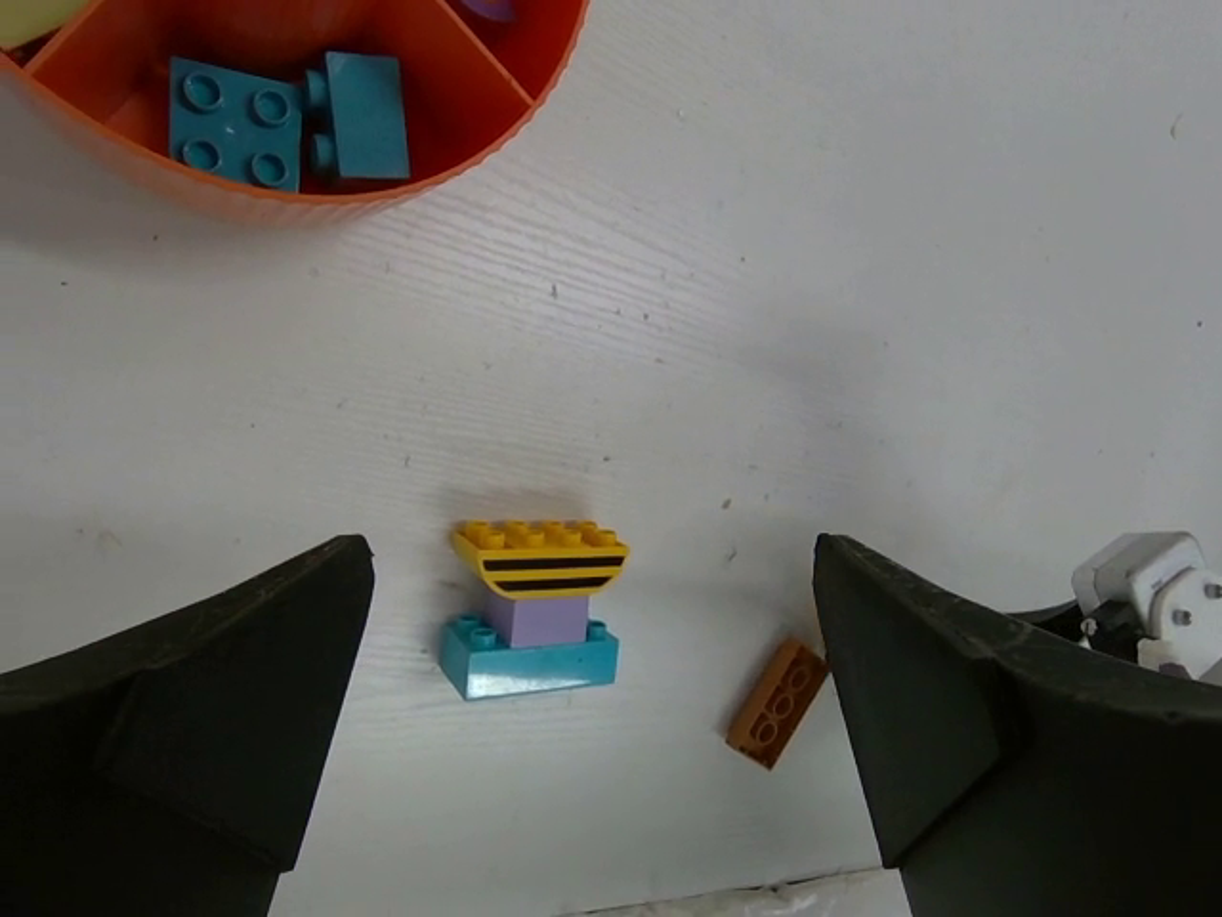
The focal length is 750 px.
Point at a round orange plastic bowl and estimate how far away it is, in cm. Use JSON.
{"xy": [478, 75], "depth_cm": 18.4}
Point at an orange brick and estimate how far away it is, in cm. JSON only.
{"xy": [770, 715], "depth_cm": 38.4}
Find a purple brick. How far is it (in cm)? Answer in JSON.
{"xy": [524, 621], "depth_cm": 28.0}
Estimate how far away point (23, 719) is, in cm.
6.5
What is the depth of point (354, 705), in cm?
28.5
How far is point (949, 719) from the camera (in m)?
0.090
